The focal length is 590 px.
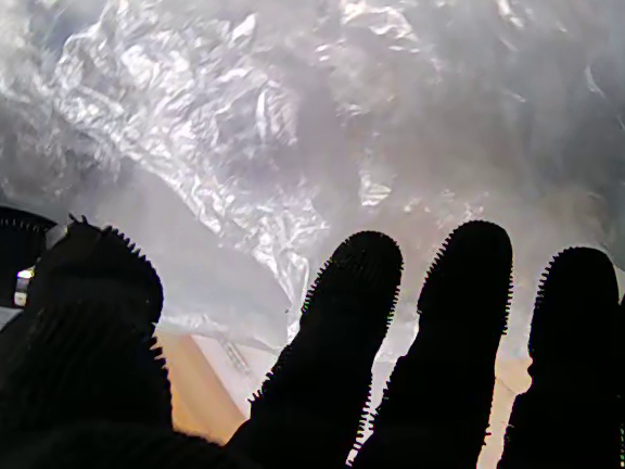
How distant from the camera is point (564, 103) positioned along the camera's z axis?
4.72 inches

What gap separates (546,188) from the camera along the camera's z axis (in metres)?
0.131

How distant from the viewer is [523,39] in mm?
119

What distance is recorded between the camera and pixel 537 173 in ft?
0.429

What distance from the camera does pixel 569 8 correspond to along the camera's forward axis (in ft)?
0.358

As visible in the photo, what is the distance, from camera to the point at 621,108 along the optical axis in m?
0.112

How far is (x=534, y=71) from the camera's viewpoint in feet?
0.397

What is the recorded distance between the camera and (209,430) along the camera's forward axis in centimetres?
48.9

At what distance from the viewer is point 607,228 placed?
0.127 meters
